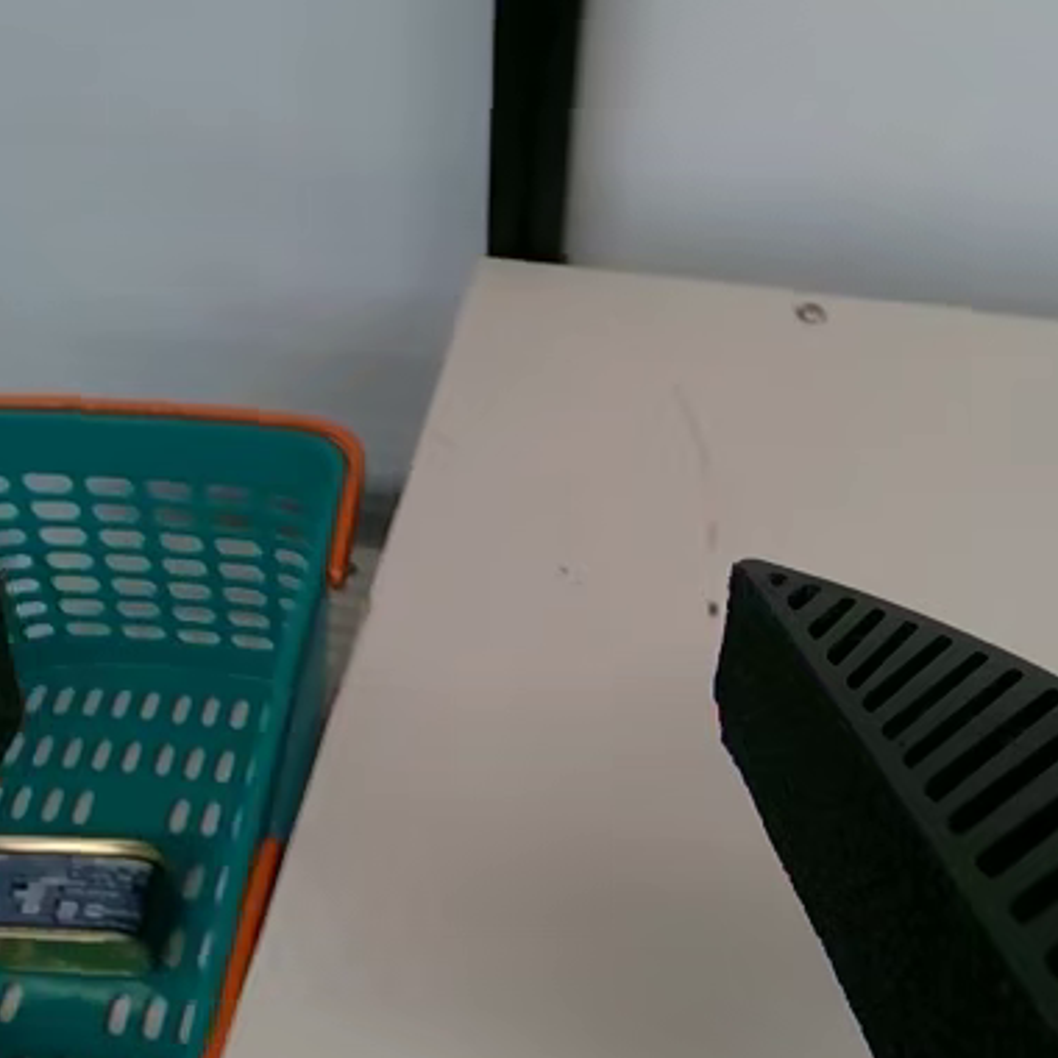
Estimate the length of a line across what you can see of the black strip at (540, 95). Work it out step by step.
Physical span ≈ 3.6 cm
Opposite edges: (495, 94), (573, 97)
Span in pixels = √((573 − 495)² + (97 − 94)²) = 78 px
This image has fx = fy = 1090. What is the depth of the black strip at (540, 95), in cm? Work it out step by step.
Depth = focal length × physical span / span in pixels = 1090 × 3.6 / 78 = 50.3 cm
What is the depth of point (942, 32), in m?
0.484
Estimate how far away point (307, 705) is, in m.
0.423
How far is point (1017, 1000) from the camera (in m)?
0.071
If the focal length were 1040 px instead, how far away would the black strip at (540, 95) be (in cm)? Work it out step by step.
Depth = focal length × physical span / span in pixels = 1040 × 3.6 / 78 = 48.0 cm
